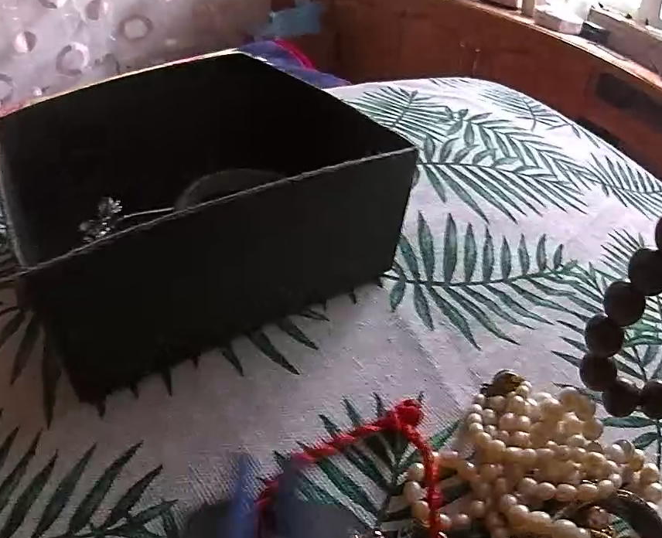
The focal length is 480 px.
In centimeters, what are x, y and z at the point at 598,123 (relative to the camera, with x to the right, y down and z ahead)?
(72.8, -41.9, 110.6)

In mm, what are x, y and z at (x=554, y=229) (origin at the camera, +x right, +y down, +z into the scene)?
(120, -25, 236)

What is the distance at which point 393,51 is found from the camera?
159.4 centimetres

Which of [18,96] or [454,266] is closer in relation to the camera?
[454,266]

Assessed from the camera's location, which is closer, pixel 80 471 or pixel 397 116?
pixel 80 471

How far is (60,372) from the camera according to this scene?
0.139 meters

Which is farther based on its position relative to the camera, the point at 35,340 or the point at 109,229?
the point at 109,229

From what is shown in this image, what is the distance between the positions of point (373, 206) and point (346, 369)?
5.5cm

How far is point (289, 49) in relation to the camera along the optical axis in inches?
53.65

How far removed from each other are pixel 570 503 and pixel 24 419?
6.53 inches

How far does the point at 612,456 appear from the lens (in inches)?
4.96

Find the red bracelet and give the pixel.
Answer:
[348, 482]

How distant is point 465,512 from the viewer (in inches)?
4.59

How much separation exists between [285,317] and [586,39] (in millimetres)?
1541

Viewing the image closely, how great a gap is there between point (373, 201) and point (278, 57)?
1309 mm

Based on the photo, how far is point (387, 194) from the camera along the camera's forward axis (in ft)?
0.519

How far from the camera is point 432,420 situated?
0.465 ft

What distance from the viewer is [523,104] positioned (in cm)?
39.1
